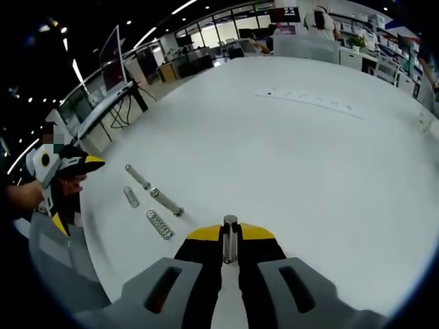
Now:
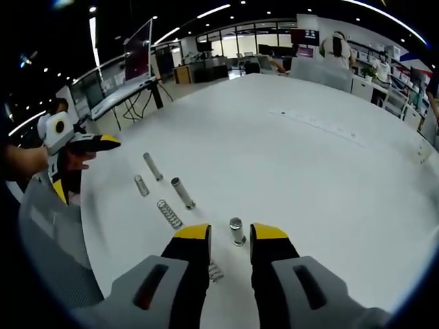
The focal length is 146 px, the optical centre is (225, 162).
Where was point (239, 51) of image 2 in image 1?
[220, 39]
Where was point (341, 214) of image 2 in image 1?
[347, 201]
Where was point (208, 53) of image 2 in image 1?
[189, 46]
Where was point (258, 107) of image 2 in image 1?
[243, 91]
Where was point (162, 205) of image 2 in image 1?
[151, 216]
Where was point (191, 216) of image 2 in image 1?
[182, 224]
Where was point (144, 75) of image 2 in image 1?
[122, 82]
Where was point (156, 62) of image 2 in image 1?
[138, 66]
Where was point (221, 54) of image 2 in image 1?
[203, 45]
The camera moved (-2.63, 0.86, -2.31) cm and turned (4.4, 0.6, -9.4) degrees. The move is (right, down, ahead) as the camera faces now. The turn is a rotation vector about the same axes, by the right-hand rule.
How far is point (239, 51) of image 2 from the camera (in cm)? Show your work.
Same point in image 1: (220, 39)
Lens distortion: too large to triangulate
Estimated depth ≈ 431.2 cm
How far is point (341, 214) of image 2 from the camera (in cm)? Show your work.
Same point in image 1: (347, 201)
Lens distortion: too large to triangulate
Estimated depth ≈ 14.8 cm
